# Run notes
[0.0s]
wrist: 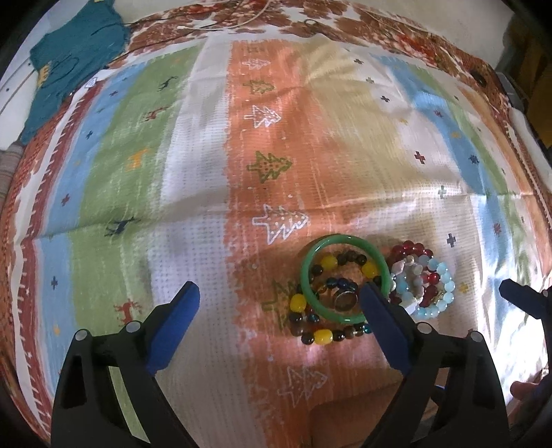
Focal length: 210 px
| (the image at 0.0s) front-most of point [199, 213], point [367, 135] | Point [199, 213]. |
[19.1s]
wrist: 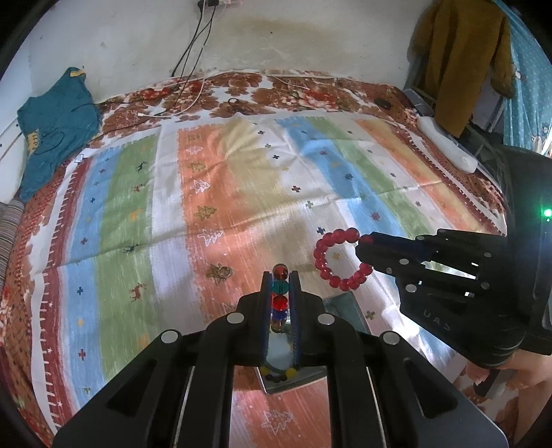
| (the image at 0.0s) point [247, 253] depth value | 15.8 cm. |
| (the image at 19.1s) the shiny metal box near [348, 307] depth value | 24.8 cm. |
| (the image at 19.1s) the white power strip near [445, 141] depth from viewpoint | 73.0 cm. |
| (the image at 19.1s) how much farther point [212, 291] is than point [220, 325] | 21.1 cm. |
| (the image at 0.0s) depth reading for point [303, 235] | 16.5 cm. |
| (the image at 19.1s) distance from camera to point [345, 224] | 38.7 cm. |
